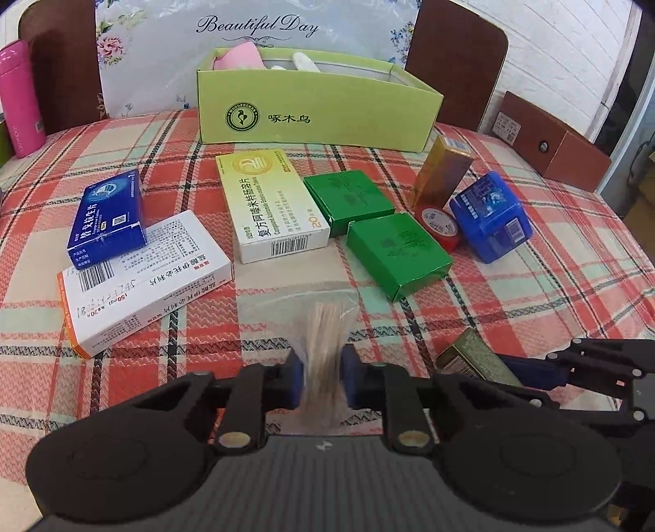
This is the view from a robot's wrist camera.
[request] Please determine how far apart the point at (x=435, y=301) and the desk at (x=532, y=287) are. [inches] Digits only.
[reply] 5.1
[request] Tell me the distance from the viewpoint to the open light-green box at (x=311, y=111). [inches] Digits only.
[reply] 11.4
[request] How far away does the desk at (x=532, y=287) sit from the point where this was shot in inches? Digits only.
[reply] 9.8
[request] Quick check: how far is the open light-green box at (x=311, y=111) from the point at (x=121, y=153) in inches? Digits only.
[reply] 8.7
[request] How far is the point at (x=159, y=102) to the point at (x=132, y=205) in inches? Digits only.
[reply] 12.0
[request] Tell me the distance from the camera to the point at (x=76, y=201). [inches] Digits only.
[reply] 8.4
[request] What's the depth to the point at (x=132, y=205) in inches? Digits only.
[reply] 6.9
